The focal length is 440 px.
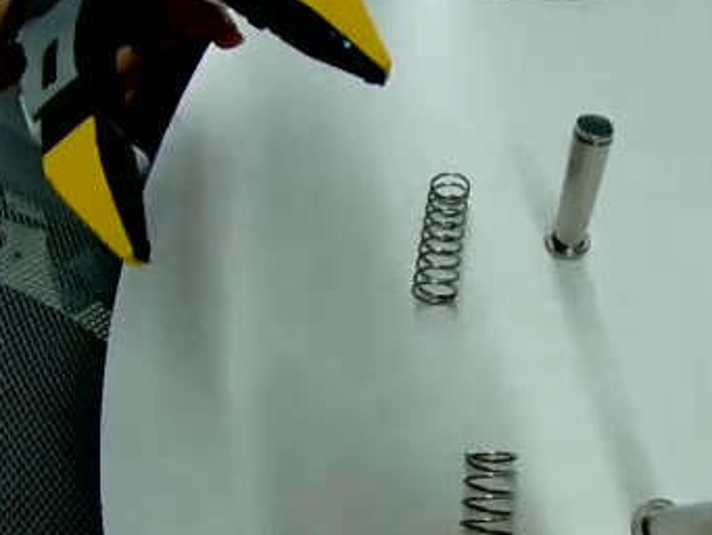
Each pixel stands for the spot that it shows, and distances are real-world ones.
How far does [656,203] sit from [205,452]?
0.203 metres

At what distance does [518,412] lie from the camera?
4.83 inches

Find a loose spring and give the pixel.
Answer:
(439, 237)

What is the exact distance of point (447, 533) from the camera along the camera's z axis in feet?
0.358

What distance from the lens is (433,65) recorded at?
23.8 centimetres

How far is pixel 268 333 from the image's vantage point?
0.541ft

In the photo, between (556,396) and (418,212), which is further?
(418,212)

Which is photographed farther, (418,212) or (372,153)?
(372,153)

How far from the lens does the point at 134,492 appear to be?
14.8 centimetres

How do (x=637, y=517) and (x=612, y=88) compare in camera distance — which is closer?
(x=637, y=517)

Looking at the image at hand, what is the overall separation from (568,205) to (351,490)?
0.114 metres

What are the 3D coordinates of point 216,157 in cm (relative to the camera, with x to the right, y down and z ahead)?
(-8.2, -6.5, 24.1)

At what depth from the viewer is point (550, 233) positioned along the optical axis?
15.4 cm

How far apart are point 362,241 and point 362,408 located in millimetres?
67

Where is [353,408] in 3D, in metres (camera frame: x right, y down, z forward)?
(-0.002, 0.045, 0.139)

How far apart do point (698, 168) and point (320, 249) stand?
0.570 ft

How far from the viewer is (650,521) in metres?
0.087

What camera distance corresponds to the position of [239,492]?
135 mm
